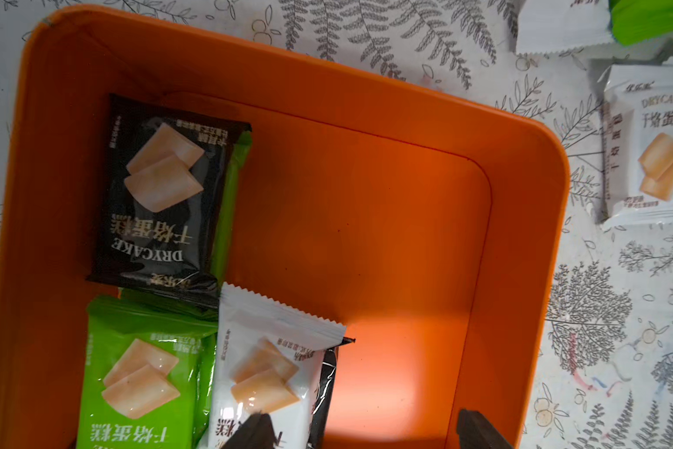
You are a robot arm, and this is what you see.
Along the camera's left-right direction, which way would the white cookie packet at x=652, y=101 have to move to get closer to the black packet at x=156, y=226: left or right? left
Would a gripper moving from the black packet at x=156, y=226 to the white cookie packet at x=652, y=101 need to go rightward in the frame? yes
